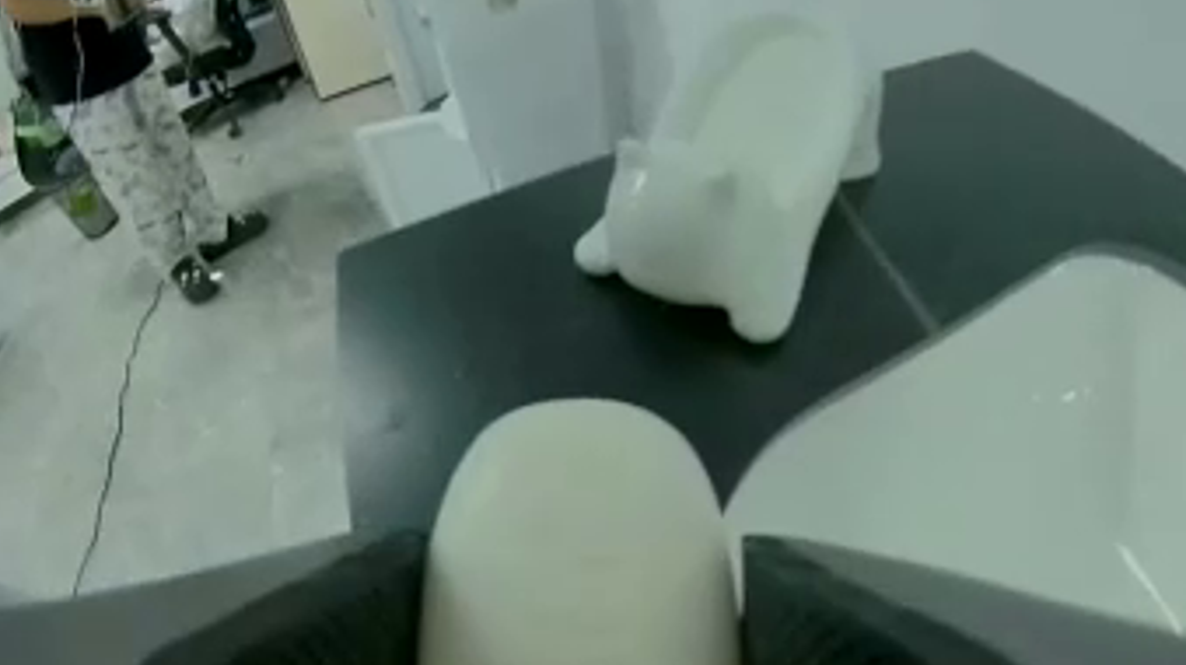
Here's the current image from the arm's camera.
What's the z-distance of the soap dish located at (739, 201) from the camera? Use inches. 6.8 in.
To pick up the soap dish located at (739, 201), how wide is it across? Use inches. 3.0 in.
